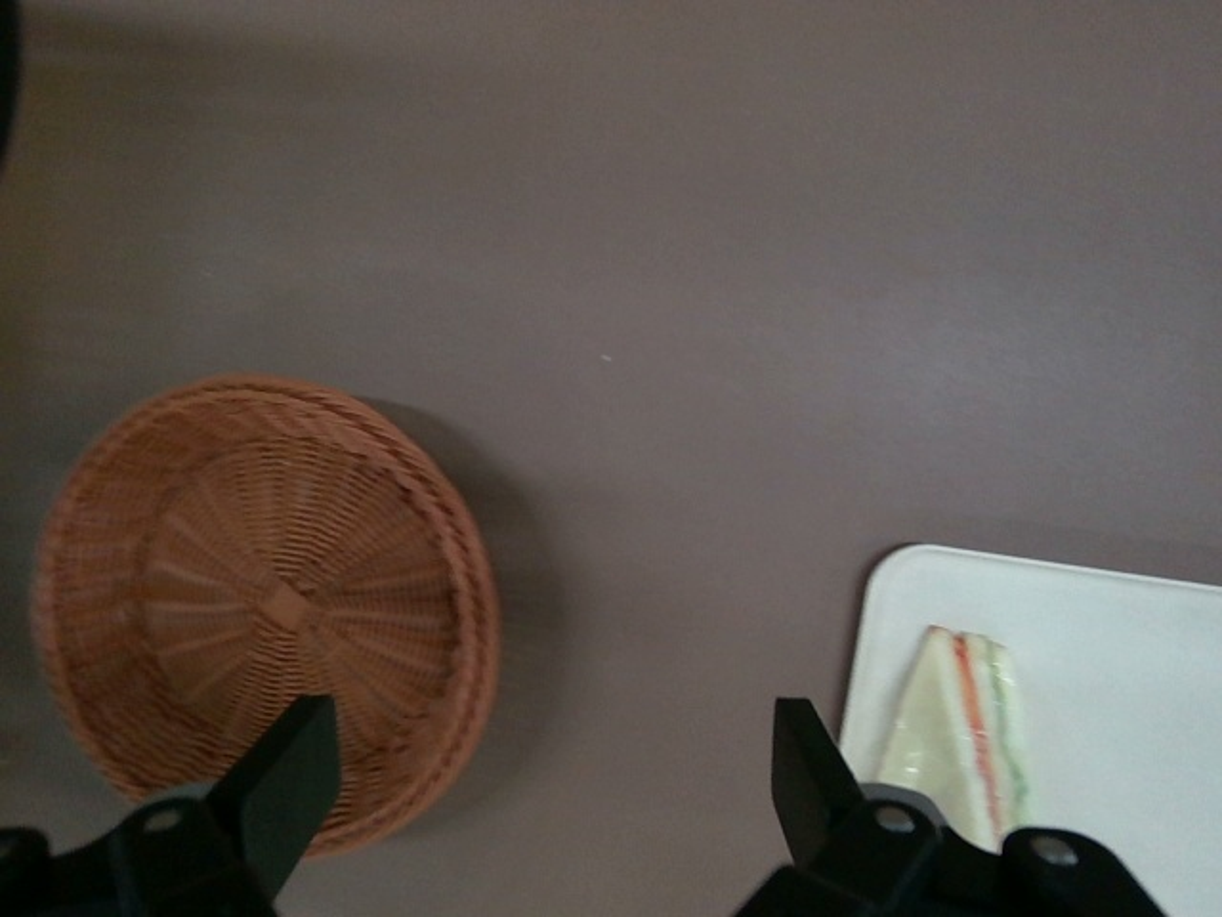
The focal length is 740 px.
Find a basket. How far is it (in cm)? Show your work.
Pixel: (251, 593)
Endpoints: (45, 534), (495, 676)
Span in the image = sqrt((495 - 45)^2 + (676 - 534)^2) = 472 px
True span: about 28.9 cm
Distance = focal length * true span / span in the image = 740 * 28.9 / 472 = 45.3 cm
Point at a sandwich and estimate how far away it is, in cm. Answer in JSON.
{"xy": [963, 736], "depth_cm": 43.2}
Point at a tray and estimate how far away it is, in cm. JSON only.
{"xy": [1108, 650], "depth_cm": 43.3}
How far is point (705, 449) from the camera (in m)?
0.450
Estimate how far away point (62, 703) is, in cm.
45.6
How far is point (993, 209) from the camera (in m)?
0.421
